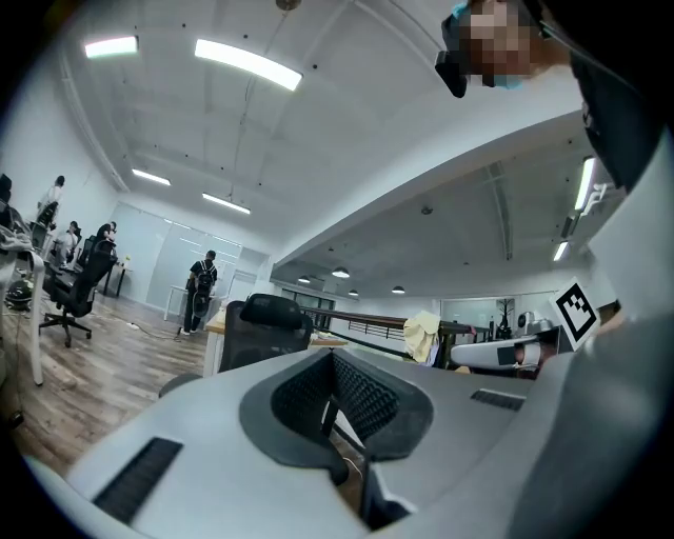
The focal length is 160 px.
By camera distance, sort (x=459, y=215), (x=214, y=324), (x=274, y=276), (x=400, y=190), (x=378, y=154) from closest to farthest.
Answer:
(x=214, y=324) < (x=400, y=190) < (x=378, y=154) < (x=459, y=215) < (x=274, y=276)

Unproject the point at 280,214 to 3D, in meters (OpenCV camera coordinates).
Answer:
(-1.718, -1.791, 4.728)

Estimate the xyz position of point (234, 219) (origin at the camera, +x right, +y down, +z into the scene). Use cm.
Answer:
(-303.3, -154.5, 420.2)

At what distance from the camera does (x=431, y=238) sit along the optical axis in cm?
364.9

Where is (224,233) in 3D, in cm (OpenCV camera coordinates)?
(-319.9, -109.0, 401.5)

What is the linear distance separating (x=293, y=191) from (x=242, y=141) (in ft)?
5.41

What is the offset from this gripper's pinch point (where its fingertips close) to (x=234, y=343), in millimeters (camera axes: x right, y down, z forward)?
(-518, 320, 575)

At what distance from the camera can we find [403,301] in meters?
6.54

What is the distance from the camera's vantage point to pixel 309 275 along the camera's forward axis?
272.46 inches

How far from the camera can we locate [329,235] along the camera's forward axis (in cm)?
251.0

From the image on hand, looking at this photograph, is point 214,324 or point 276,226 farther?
point 276,226

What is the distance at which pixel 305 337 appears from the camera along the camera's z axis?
88.5 centimetres

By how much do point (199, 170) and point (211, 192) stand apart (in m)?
0.84

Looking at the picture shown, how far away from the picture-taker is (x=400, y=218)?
10.493 feet

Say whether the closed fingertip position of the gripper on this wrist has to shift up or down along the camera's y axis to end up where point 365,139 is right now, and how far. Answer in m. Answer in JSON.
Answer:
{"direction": "up", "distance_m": 2.252}

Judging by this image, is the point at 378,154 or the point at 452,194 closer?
the point at 378,154

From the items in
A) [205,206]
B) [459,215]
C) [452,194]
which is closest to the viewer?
[452,194]

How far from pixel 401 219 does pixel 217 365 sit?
3703 millimetres

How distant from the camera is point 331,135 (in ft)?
7.26

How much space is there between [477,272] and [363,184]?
17.496 feet

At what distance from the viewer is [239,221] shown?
4296 mm

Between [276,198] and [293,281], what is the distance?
393.3cm

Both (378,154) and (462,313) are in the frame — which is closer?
(378,154)

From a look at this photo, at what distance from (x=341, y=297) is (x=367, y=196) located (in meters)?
5.95

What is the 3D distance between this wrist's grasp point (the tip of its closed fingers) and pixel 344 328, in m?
9.49

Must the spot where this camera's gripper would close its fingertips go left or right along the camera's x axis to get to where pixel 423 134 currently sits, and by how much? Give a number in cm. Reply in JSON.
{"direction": "right", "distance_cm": 93.5}

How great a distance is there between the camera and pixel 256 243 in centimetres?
455.3
